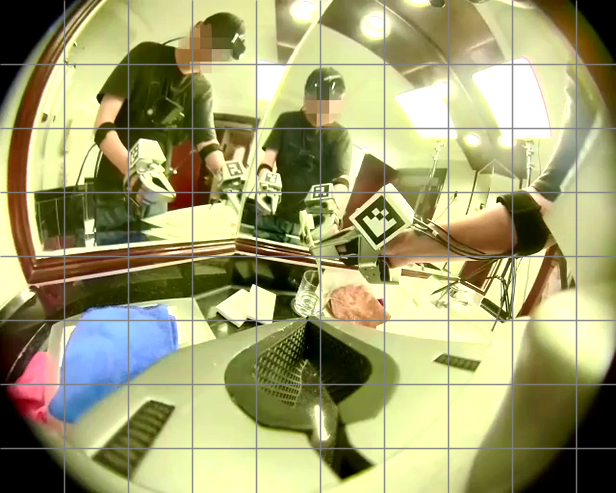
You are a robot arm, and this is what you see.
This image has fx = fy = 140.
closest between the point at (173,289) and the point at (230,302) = The point at (173,289).
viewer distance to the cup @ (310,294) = 0.309 meters.
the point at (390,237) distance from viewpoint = 0.187 meters.
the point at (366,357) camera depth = 0.053 meters.
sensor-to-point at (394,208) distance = 0.176 meters.
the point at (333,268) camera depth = 0.392 meters.
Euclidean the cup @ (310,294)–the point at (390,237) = 0.202 meters.
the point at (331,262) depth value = 0.385 meters.
